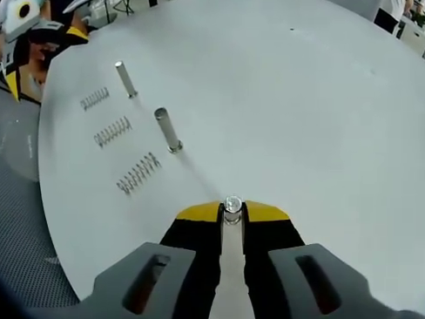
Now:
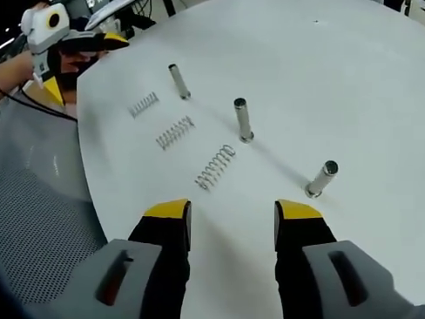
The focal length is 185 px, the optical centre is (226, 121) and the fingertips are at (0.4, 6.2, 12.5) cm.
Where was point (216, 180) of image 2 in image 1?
[137, 185]
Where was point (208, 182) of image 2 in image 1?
[128, 187]
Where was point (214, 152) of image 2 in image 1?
[139, 158]
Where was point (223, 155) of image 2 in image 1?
[146, 163]
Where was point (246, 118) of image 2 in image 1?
[170, 128]
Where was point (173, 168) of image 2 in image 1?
[102, 168]
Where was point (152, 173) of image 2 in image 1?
[86, 169]
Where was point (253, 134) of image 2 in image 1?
[182, 145]
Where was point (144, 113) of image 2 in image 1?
[94, 107]
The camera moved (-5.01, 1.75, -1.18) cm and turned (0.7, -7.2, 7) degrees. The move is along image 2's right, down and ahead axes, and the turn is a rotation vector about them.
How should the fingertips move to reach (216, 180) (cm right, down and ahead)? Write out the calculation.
In image 1: (137, 185)
Lens distortion: too large to triangulate
Estimated depth ≈ 18.4 cm
Right of the camera = (x - centre x) · depth / focal length = (216 - 226) · 18.4 / 185 = -1.0 cm
Down from the camera = (y - centre y) · depth / focal length = (180 - 121) · 18.4 / 185 = 5.9 cm
From the fingertips = (right, down, depth) - fingertips = (-1.0, 5.9, 18.4) - (0.4, 6.2, 12.5) = (-1.4, -0.3, 5.9) cm
Is that point where the fingertips would close? no
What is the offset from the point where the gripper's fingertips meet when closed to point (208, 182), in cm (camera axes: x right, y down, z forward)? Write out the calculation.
In image 1: (128, 187)
Lens distortion: too large to triangulate
Estimated depth ≈ 18.3 cm
Right of the camera ≈ -1.9 cm
Down from the camera ≈ 6.3 cm
From the fingertips = (right, down, depth) - fingertips = (-1.9, 6.3, 18.3) - (0.4, 6.2, 12.5) = (-2.3, 0.1, 5.8) cm
Is that point where the fingertips would close? no
